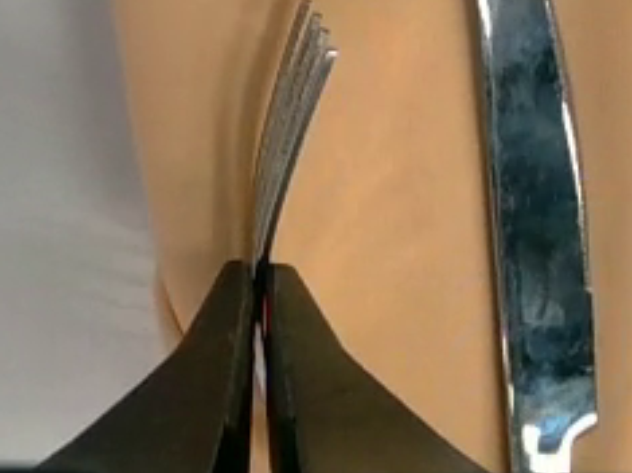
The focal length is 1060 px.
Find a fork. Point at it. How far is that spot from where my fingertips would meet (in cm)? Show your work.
Where the fingertips would meet: at (255, 294), depth ≈ 14.9 cm
Fork: at (291, 90), depth ≈ 16.1 cm
Ahead = object depth - fingertip depth = 16.1 - 14.9 = 1.2 cm
Right of the fingertips ≈ 0.5 cm
Down from the fingertips ≈ -3.0 cm
Distance = √(ahead² + right² + down²) = √(1.2² + 0.5² + (-3.0)²) = 3.3 cm
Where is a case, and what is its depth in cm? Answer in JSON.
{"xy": [385, 52], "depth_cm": 16.2}
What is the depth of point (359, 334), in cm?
17.7
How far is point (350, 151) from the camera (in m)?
0.165
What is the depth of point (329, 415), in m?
0.093
